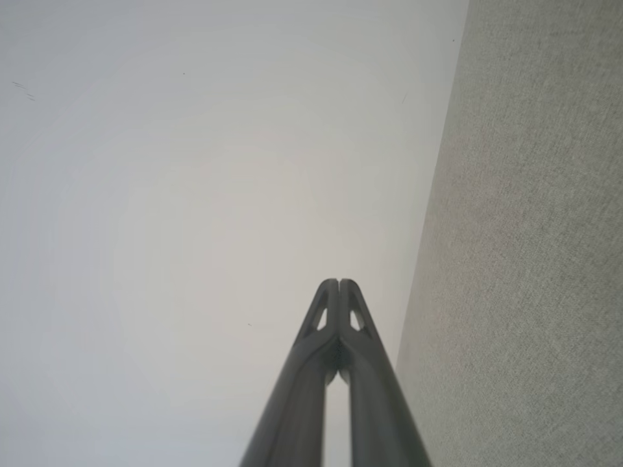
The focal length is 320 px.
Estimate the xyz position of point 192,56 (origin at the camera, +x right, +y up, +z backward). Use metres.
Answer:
(-0.172, 0.258, -0.469)

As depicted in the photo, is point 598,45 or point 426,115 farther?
point 426,115

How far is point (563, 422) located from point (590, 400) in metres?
0.026

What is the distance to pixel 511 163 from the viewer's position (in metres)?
0.195

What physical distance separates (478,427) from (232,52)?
21.24 inches

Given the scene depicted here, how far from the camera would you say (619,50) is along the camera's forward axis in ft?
0.385

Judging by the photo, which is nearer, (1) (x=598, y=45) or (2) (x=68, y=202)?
(1) (x=598, y=45)

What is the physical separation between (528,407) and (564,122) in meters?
0.165

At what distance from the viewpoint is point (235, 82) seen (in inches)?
19.06

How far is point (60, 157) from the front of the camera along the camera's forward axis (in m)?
0.515

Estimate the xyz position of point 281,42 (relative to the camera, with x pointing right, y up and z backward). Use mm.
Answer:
(-44, 281, -467)

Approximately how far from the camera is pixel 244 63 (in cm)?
47.5

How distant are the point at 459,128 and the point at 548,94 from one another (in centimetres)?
12.6

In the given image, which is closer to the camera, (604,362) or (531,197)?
(604,362)

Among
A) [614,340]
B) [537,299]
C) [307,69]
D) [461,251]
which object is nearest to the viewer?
[614,340]

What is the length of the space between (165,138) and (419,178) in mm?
422

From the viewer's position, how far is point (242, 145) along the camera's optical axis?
51.8 cm

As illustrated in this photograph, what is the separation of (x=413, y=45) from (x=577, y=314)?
0.462 meters

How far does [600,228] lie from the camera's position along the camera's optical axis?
12.9cm

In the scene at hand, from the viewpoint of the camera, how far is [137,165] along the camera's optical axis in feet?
1.721

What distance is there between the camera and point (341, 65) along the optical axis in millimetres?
481

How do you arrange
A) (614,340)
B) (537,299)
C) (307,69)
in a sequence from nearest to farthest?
(614,340) < (537,299) < (307,69)

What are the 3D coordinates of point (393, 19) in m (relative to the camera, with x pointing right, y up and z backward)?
(0.122, 0.317, -0.455)
